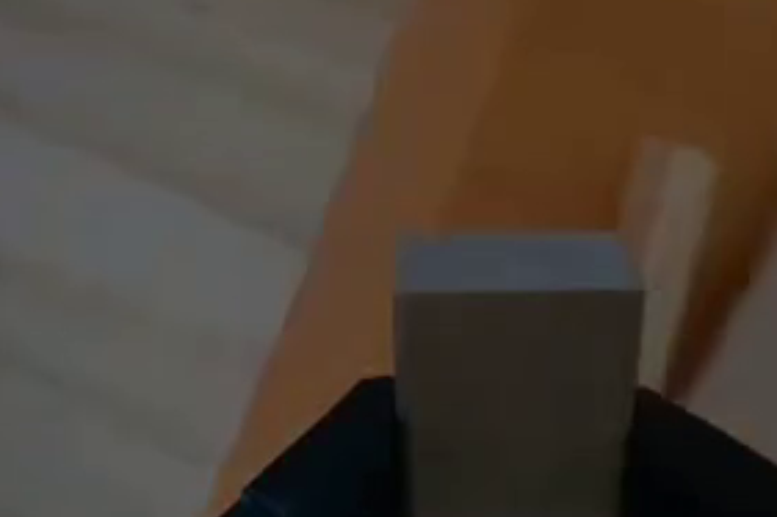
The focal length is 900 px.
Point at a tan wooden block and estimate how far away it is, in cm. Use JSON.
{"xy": [507, 438], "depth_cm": 9.2}
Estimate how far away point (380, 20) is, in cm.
19.5
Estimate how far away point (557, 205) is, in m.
0.192
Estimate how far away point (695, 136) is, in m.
0.187
